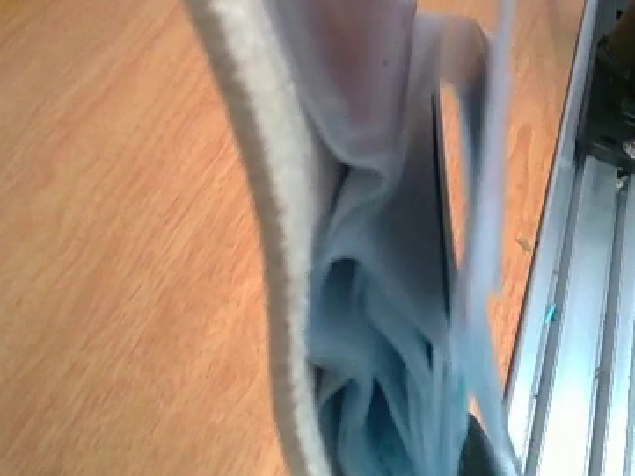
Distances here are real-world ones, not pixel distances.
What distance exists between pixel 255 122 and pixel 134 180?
0.995 ft

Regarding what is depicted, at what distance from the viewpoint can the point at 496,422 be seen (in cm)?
28.9

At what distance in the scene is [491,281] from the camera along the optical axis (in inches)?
13.29

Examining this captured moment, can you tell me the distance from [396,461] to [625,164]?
0.391 metres

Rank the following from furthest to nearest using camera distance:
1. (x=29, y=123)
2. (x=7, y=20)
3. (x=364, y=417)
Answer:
(x=7, y=20) > (x=29, y=123) > (x=364, y=417)

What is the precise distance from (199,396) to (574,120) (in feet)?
0.966

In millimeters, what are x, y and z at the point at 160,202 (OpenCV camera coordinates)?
(-74, -17, 340)

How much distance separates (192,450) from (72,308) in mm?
80

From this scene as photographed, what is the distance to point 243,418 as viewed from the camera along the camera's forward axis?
289 millimetres

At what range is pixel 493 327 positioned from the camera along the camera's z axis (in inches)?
13.18

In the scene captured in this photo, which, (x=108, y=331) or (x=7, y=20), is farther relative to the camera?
(x=7, y=20)

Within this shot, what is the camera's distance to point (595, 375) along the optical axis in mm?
329

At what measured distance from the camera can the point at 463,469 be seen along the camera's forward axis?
7.5 centimetres

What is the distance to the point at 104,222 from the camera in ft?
1.077

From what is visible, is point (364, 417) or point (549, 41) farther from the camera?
point (549, 41)

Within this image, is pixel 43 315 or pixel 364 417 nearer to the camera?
pixel 364 417

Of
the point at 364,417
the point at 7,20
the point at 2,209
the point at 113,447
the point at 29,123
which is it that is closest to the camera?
the point at 364,417

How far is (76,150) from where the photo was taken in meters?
0.349

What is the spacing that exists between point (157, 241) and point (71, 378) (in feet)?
0.237

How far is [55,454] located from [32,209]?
0.113 meters

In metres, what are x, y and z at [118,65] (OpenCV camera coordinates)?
(-0.107, -0.094, 0.385)

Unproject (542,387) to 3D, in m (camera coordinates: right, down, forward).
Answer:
(0.107, 0.071, 0.320)

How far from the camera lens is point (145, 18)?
1.343 feet
